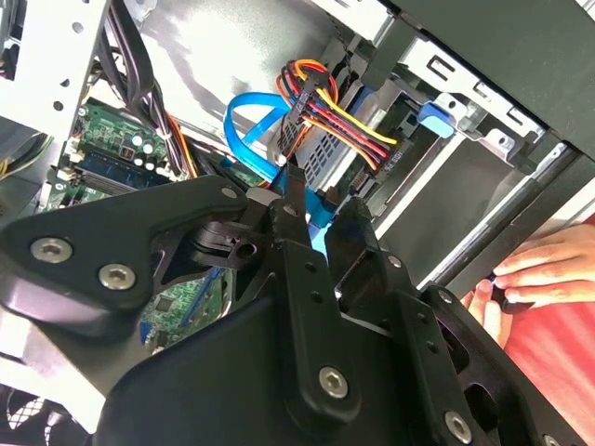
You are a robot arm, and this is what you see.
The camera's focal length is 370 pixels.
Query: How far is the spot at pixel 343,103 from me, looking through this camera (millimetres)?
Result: I'd estimate 220 mm.
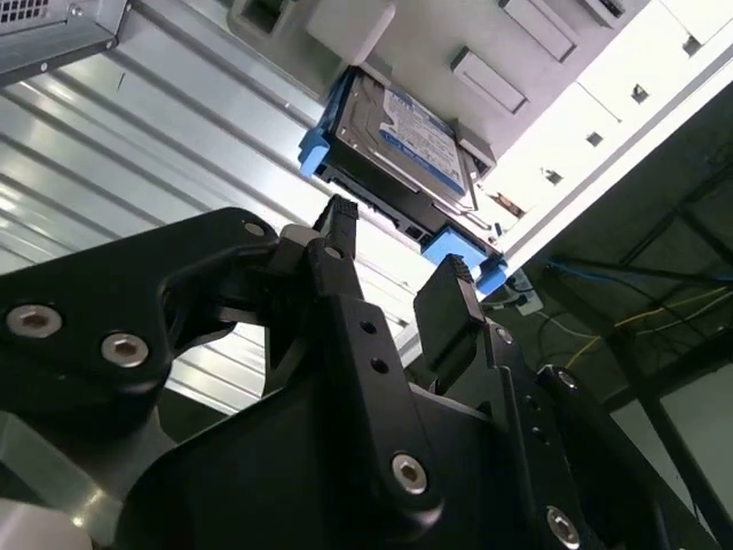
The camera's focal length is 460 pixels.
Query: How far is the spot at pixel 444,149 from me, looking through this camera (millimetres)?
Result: I'd estimate 282 mm.
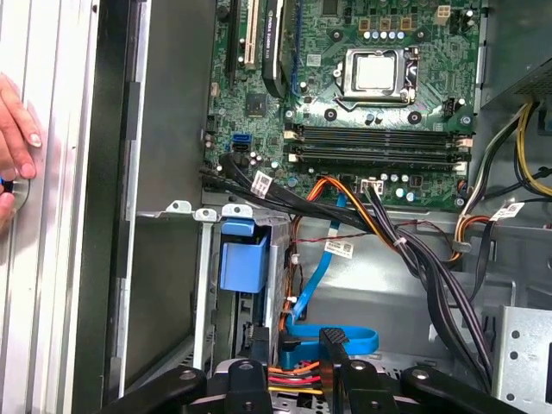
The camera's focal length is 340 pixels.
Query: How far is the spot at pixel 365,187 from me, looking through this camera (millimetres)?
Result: I'd estimate 292 mm.
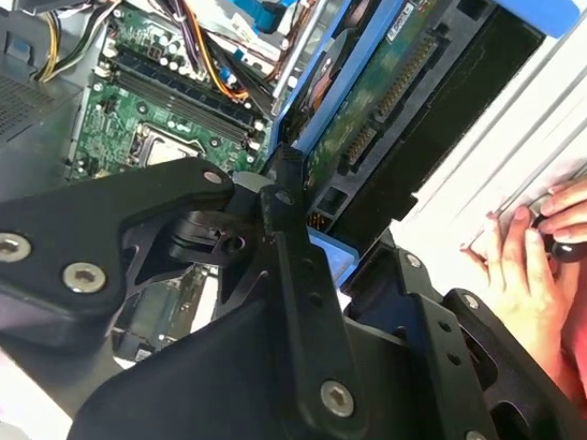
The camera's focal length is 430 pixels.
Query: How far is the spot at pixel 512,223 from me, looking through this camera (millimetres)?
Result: I'd estimate 477 mm.
